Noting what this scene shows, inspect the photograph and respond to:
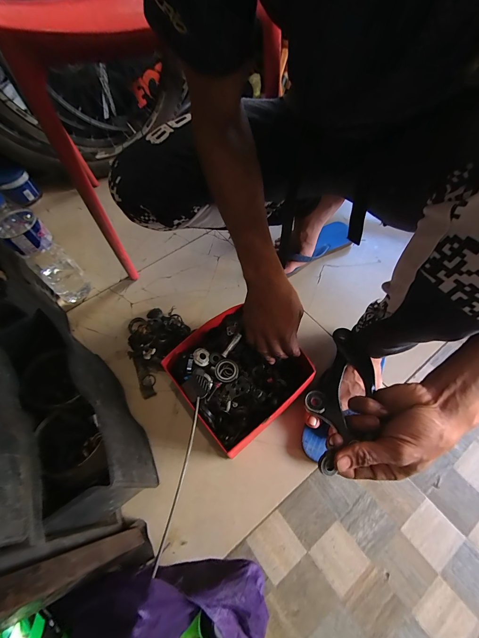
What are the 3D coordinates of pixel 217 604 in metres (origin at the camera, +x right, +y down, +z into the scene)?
(-0.023, 0.287, 0.277)

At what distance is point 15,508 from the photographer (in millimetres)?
263

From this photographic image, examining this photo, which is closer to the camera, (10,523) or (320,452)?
(10,523)

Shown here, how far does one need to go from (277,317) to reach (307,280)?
31.3 cm

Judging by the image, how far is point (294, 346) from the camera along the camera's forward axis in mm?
439

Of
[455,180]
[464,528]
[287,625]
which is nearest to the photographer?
[455,180]

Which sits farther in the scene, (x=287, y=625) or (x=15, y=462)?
(x=287, y=625)

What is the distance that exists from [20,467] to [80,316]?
1.442 ft

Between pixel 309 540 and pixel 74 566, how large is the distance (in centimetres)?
32.5

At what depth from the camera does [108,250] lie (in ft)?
2.51

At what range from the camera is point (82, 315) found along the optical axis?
672 millimetres

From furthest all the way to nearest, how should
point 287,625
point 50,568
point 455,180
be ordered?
point 287,625, point 50,568, point 455,180

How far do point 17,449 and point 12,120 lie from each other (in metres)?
0.97

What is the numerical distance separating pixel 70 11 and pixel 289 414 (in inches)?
30.09

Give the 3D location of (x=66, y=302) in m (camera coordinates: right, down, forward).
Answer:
(-0.434, -0.042, 0.692)

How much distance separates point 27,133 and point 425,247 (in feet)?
3.64

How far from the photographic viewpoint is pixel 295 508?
0.45 metres

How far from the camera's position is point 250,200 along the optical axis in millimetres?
396

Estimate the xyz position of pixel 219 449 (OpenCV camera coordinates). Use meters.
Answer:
(-0.036, 0.236, 0.500)

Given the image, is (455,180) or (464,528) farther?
(464,528)

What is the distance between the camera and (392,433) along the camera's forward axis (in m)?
0.27

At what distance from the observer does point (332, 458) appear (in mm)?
282

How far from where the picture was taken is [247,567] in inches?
12.01
